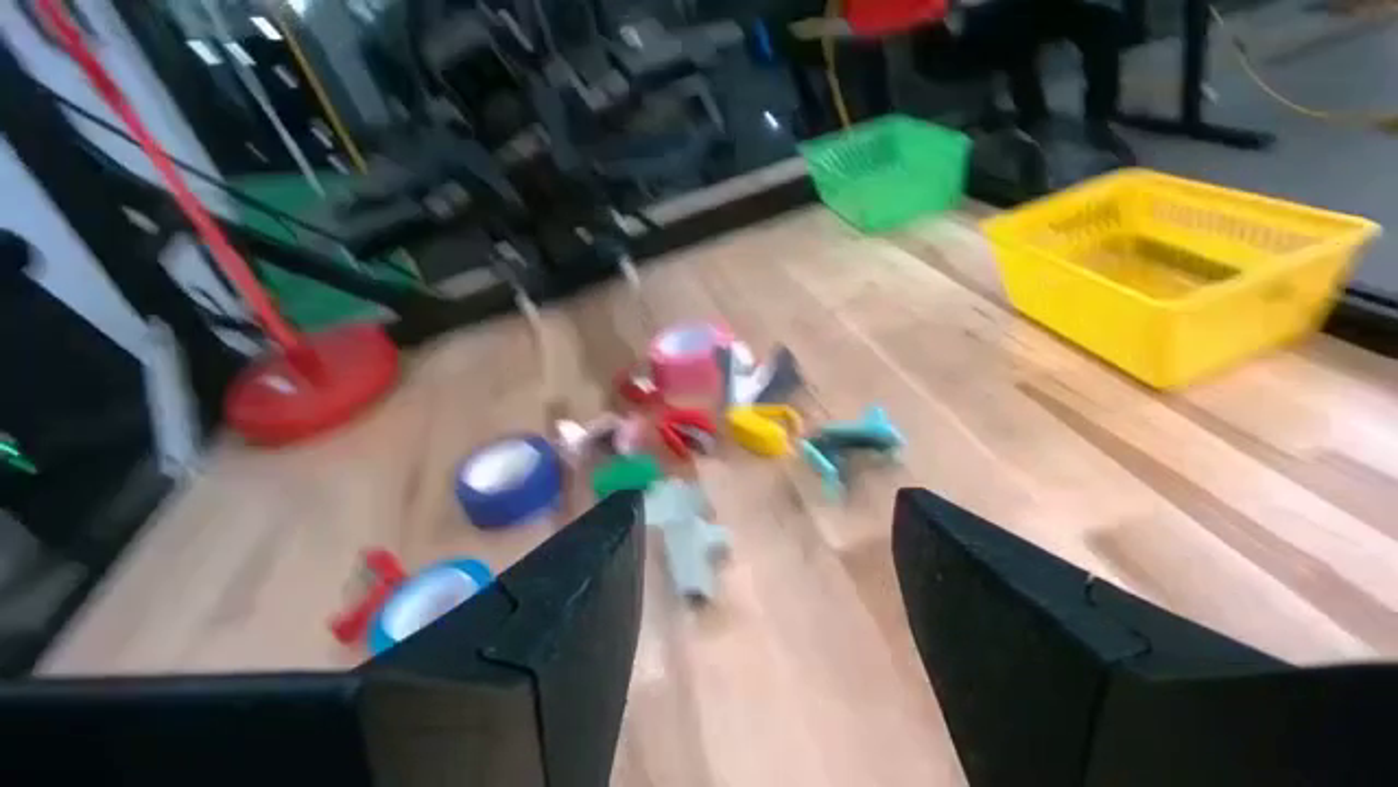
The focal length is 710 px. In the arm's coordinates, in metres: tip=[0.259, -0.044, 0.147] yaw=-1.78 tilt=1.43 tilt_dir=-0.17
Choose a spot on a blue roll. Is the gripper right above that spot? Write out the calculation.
Blue roll: at (512, 471)
Going straight down, the gripper lands: below the image
Error right in the image ≈ -0.171 m
Error up in the image ≈ 0.253 m
Image right, in the arm's axes = (cos(yaw), sin(yaw)) = (cos(-1.78), sin(-1.78)) = (-0.208, -0.978)
Image up, in the arm's axes = (-sin(yaw), cos(yaw)) = (0.978, -0.208)
Move = error right × image right + error up × image up = -0.171 × (-0.208, -0.978) + 0.253 × (0.978, -0.208) = (0.283, 0.115) m
Target = tip + move = (0.259, -0.044) + (0.283, 0.115) = (0.542, 0.071) m
Distance to move = √(0.283² + 0.115²) = 0.305 m
Lined up (within 0.02 m)? 0.305 ≥ 0.02, so no
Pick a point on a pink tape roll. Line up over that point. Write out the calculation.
Pink tape roll: at (686, 372)
Going straight down, the gripper lands: below the image
Error right in the image ≈ -0.069 m
Error up in the image ≈ 0.337 m
Image right, in the arm's axes = (cos(yaw), sin(yaw)) = (cos(-1.78), sin(-1.78)) = (-0.208, -0.978)
Image up, in the arm's axes = (-sin(yaw), cos(yaw)) = (0.978, -0.208)
Move = error right × image right + error up × image up = -0.069 × (-0.208, -0.978) + 0.337 × (0.978, -0.208) = (0.344, -0.003) m
Target = tip + move = (0.259, -0.044) + (0.344, -0.003) = (0.603, -0.047) m
Distance to move = √(0.344² + (-0.003)²) = 0.344 m
Lined up to begin with (within 0.02 m)? 0.344 ≥ 0.02, so no
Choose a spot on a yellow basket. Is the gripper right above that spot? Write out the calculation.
Yellow basket: at (1182, 272)
Going straight down, the gripper lands: below the image
Error right in the image ≈ 0.240 m
Error up in the image ≈ 0.318 m
Image right, in the arm's axes = (cos(yaw), sin(yaw)) = (cos(-1.78), sin(-1.78)) = (-0.208, -0.978)
Image up, in the arm's axes = (-sin(yaw), cos(yaw)) = (0.978, -0.208)
Move = error right × image right + error up × image up = 0.240 × (-0.208, -0.978) + 0.318 × (0.978, -0.208) = (0.261, -0.301) m
Target = tip + move = (0.259, -0.044) + (0.261, -0.301) = (0.520, -0.345) m
Distance to move = √(0.261² + (-0.301)²) = 0.398 m
Lined up (within 0.02 m)? 0.398 ≥ 0.02, so no
